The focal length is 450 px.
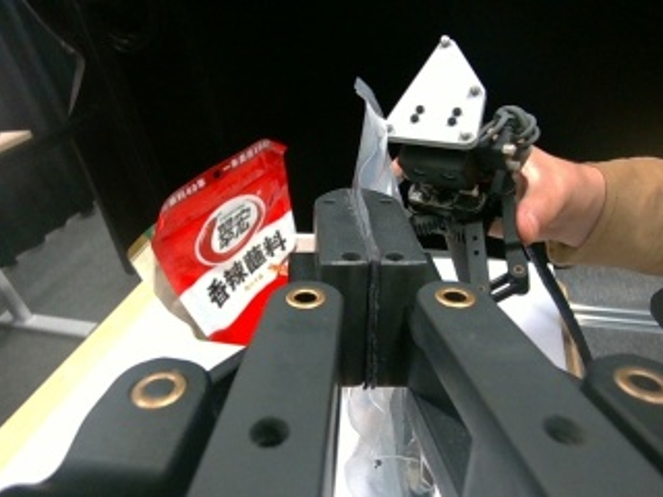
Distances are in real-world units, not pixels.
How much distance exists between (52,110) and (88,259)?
73.1cm

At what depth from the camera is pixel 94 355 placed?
562 mm

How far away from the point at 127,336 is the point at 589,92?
0.85 m

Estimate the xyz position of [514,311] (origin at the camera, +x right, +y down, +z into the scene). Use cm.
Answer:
(20.1, 6.9, 49.4)

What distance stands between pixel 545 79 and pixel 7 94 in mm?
2170

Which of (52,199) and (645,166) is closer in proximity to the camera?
(645,166)

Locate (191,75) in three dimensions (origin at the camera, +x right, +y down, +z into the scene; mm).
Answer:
(-362, -448, 1155)

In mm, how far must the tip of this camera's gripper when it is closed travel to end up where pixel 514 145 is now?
197

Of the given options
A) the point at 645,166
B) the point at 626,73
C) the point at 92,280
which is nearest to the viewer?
the point at 645,166

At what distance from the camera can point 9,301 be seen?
1.66 metres

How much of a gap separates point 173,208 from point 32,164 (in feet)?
7.62

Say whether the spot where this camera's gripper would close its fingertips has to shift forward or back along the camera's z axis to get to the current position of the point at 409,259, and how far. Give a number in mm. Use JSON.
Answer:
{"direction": "back", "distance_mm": 20}

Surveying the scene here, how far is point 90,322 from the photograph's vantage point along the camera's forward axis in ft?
5.65

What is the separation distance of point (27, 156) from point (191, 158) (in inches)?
16.56

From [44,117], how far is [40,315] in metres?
0.98

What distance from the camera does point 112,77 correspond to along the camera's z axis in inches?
49.52

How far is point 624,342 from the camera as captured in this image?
4.202ft

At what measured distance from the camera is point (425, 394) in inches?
3.39

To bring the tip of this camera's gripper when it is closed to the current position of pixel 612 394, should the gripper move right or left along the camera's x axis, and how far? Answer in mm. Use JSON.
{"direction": "right", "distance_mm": 33}

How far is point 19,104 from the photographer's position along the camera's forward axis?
199.4cm

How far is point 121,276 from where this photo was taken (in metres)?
1.97

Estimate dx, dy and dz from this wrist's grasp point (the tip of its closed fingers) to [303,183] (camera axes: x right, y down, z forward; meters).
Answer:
(-0.072, -0.156, 1.001)

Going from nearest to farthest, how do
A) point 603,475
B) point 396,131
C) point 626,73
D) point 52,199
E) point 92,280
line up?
point 603,475 < point 396,131 < point 626,73 < point 92,280 < point 52,199

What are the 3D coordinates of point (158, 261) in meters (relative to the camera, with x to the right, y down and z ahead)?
(-0.152, 0.012, 0.392)

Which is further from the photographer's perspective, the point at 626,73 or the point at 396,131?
the point at 626,73

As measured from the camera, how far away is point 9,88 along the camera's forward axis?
6.375ft

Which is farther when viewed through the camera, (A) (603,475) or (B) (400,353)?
(B) (400,353)
